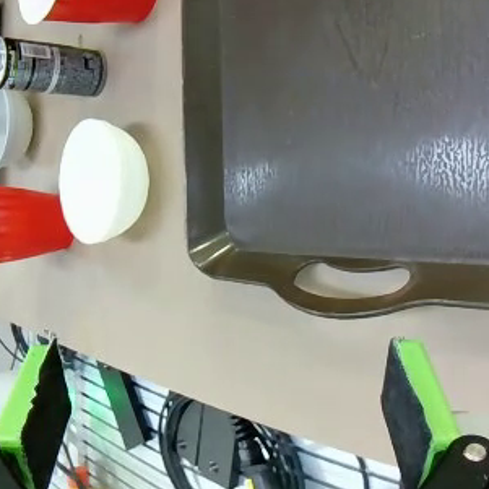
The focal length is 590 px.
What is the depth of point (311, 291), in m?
0.383
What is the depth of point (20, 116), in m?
0.723
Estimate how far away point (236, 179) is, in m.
0.443
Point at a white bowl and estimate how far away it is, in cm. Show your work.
Position in the image: (103, 176)
Edges: (103, 121), (103, 241)
Size in the image = 241 − 121 = 120 px
Actual size ≈ 10.5 cm
Distance from the camera = focal length × actual size / size in the image = 590 × 10.5 / 120 = 51.6 cm
